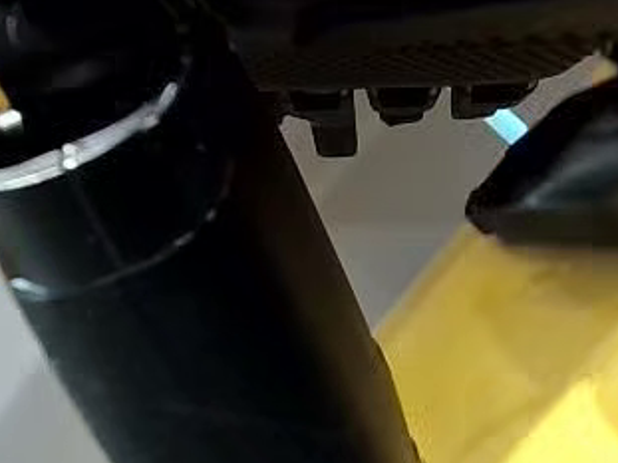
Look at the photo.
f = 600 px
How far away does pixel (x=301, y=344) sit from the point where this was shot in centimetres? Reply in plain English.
The photo places pixel (x=301, y=344) at a depth of 6.2 cm.

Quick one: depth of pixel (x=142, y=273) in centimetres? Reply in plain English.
Seen from the camera, pixel (x=142, y=273) lies at a depth of 5.5 cm.

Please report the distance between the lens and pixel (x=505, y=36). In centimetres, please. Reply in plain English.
In camera coordinates, pixel (x=505, y=36) has a depth of 6.5 cm.

